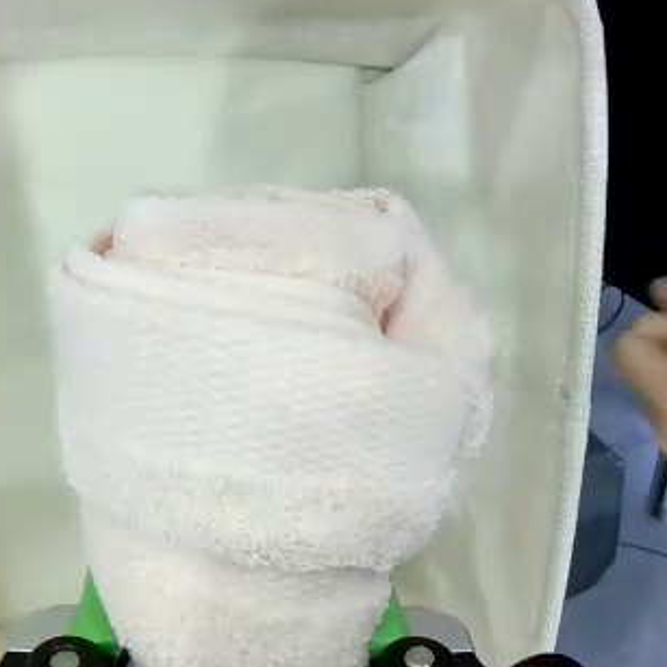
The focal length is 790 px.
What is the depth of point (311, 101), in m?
0.297
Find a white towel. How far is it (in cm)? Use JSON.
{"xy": [272, 350], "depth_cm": 9.4}
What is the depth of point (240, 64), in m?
0.283
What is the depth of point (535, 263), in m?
0.247
